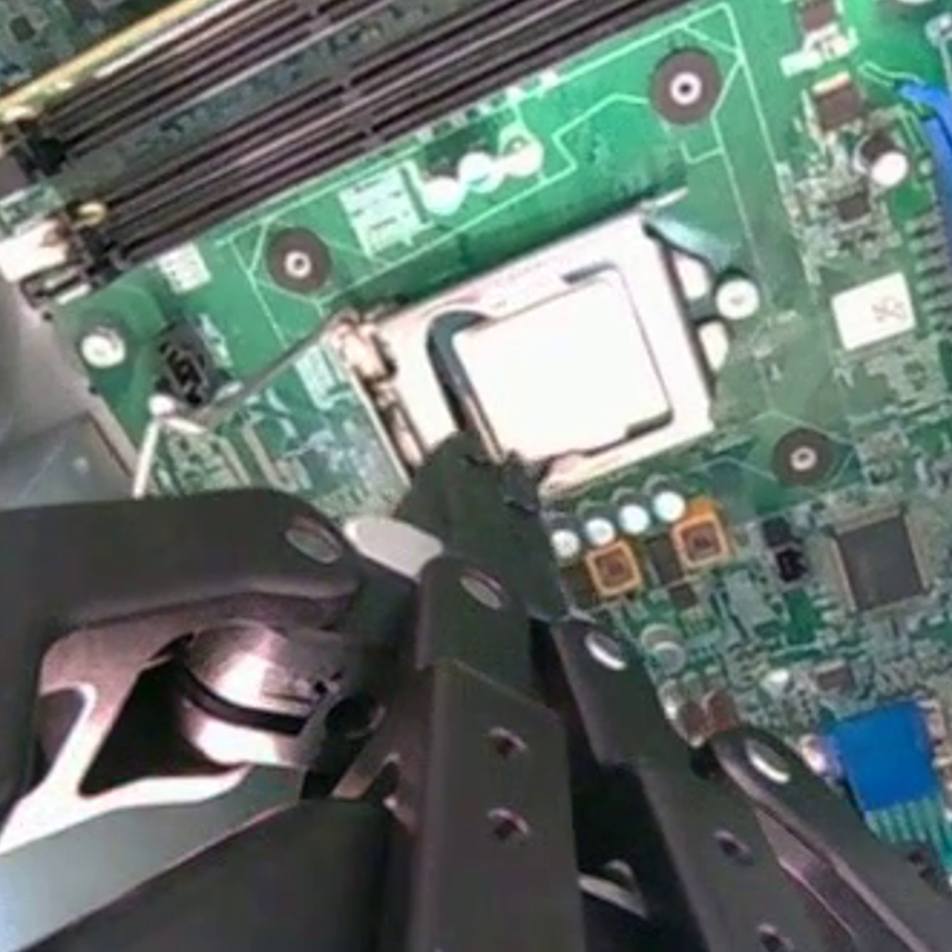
**Question:** Set the gripper width for the cpu: how wide is it, in inches? Number only.
**Answer:** 1.4

